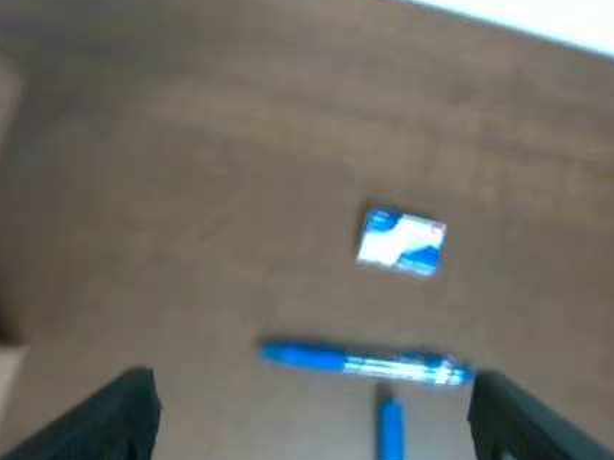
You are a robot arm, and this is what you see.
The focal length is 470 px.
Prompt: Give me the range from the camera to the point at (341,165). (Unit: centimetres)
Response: Approximately 33.4 cm

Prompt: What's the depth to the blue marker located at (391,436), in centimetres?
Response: Approximately 29.2 cm

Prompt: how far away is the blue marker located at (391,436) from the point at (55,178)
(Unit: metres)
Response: Approximately 0.276 m

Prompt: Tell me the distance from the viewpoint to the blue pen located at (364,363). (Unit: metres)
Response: Approximately 0.304 m

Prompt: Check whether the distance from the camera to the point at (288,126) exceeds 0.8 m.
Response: No

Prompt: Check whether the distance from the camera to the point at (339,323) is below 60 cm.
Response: Yes

